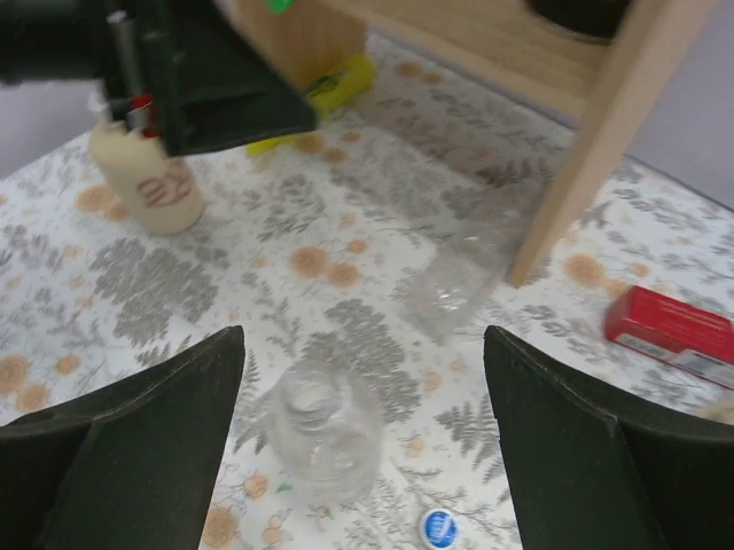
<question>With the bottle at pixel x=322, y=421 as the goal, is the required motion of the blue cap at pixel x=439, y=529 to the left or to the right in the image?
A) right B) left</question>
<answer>B) left</answer>
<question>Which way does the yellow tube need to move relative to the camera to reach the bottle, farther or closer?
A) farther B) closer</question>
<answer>B) closer</answer>
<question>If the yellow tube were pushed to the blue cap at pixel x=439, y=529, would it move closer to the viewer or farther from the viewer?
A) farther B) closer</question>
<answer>B) closer</answer>
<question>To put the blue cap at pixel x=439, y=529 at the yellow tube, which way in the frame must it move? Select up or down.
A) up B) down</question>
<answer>A) up</answer>
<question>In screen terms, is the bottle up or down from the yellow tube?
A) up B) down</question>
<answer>B) down</answer>
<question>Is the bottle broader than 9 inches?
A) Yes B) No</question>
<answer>B) No</answer>
